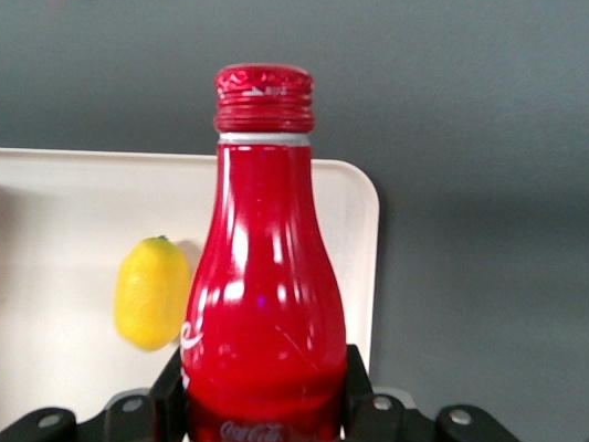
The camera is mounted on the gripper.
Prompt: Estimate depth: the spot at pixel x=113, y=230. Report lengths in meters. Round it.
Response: 0.34 meters

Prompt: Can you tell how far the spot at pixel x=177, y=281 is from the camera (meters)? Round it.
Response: 0.29 meters

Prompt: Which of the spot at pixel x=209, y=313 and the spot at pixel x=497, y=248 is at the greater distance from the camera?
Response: the spot at pixel x=497, y=248

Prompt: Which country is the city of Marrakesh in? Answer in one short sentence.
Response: Marrakesh is in Morocco.

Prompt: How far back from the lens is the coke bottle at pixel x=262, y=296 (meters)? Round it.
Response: 0.11 meters

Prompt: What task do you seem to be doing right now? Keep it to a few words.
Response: Picking up or moving a red bottle

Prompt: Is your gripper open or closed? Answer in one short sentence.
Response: My gripper looks closed around an object between its fingers.

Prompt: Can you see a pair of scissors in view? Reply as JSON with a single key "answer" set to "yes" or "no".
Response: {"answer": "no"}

